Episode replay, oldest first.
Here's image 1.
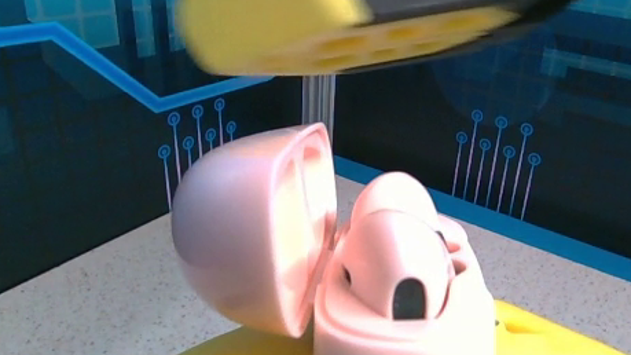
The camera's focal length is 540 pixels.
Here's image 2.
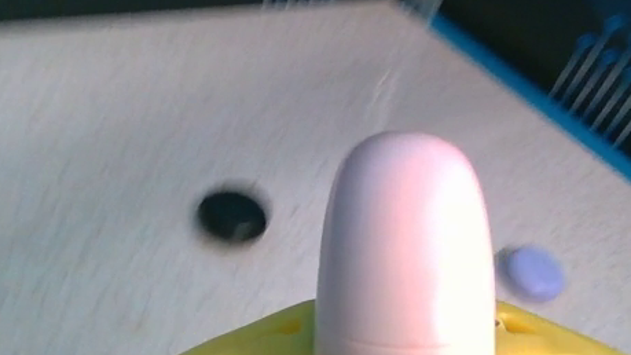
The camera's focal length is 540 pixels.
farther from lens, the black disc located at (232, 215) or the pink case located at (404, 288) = the black disc
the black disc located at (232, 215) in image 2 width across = 1.9 in
